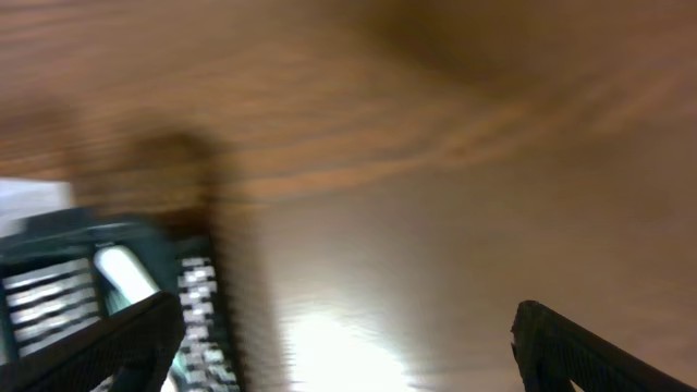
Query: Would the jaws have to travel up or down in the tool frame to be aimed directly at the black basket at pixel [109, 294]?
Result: down
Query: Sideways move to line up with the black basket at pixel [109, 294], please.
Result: left: 207 mm
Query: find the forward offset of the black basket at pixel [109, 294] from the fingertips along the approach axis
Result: approximately 168 mm
